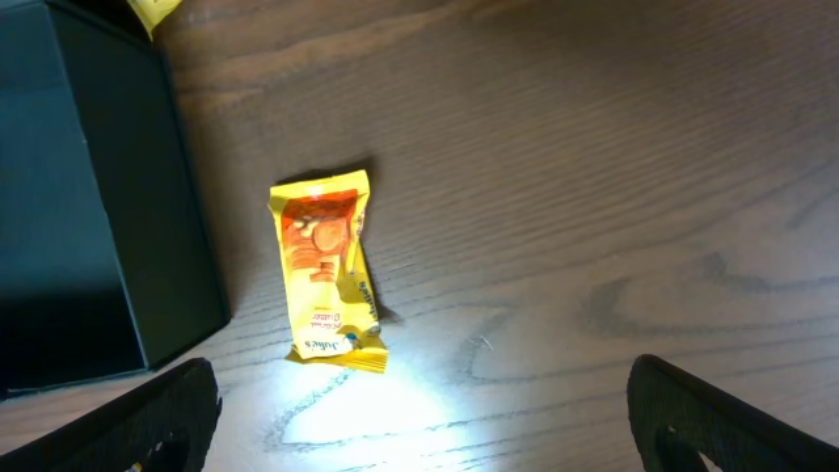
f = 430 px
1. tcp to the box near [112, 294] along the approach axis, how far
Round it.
Approximately 17 cm.
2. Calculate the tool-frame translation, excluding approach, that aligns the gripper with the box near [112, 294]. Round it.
Left: 21 cm and down: 8 cm.
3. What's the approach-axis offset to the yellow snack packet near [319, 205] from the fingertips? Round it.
Approximately 17 cm.
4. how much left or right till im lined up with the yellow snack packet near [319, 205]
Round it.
Left: 6 cm.
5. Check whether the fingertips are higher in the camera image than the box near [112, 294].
No.
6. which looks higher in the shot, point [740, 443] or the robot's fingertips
The robot's fingertips.
